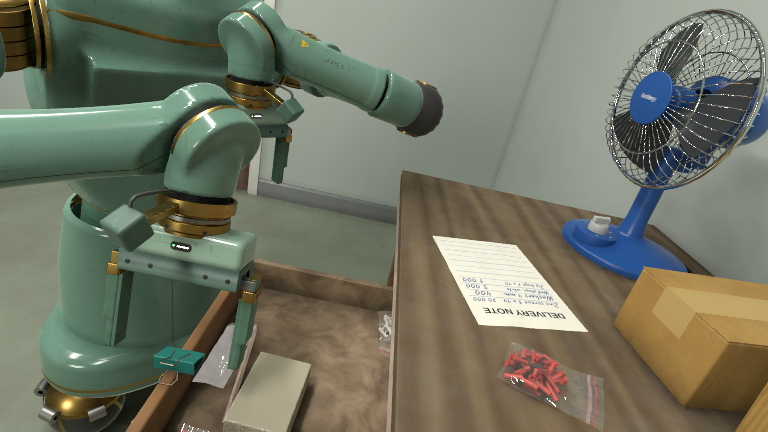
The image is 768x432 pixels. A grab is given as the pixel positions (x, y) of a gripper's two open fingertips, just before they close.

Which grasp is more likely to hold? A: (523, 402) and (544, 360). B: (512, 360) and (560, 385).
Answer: A

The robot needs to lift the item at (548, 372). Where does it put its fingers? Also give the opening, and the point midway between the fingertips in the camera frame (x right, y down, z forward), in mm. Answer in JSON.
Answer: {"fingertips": [[521, 398], [541, 361]], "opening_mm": 67, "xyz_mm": [148, 162, 431]}

